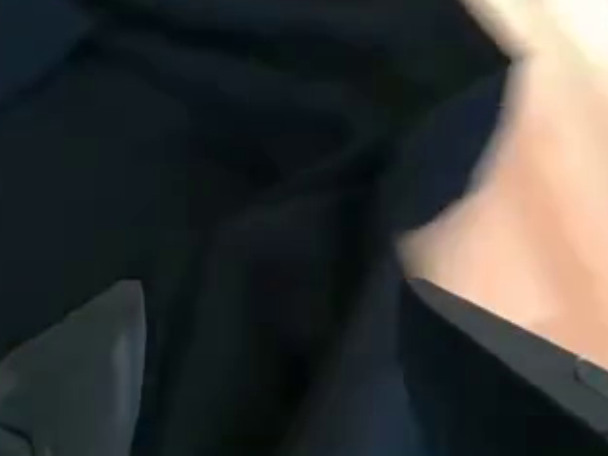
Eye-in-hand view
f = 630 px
Query: Please tell me whether the point at (16, 225) or the point at (172, 66) is farther from the camera. Tell me briefly.
Result: The point at (172, 66) is deeper.
Query: Please tell me whether the point at (400, 211) or the point at (587, 26) is farther from the camera. Tell me briefly.
Result: The point at (587, 26) is deeper.
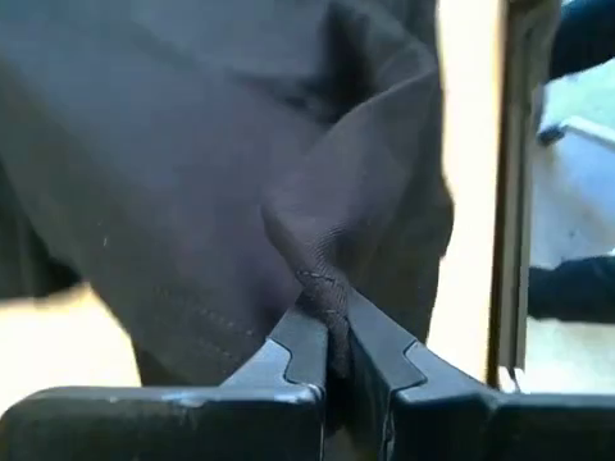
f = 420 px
Query: Please tell me whether the point at (581, 115) or the point at (338, 295) is farther from the camera. Tell me briefly.
Result: The point at (581, 115) is deeper.
Query: Please tell me whether the point at (570, 169) or the point at (328, 292) is farther from the camera. Tell me briefly.
Result: The point at (570, 169) is deeper.
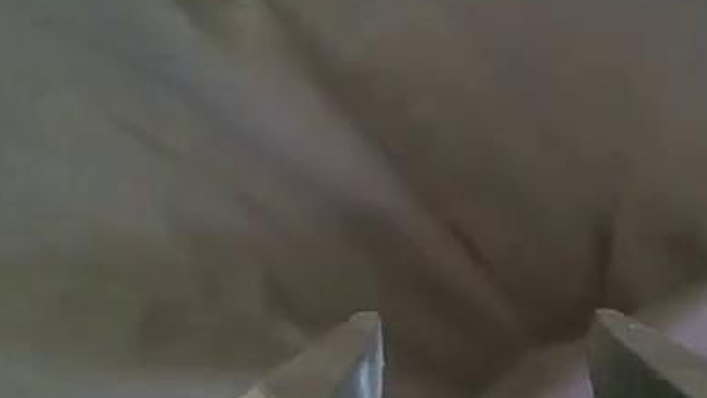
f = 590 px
Query: Please tell me whether the point at (396, 13) or the point at (510, 165) is farther from the camera. Tell me briefly.
Result: The point at (396, 13) is deeper.
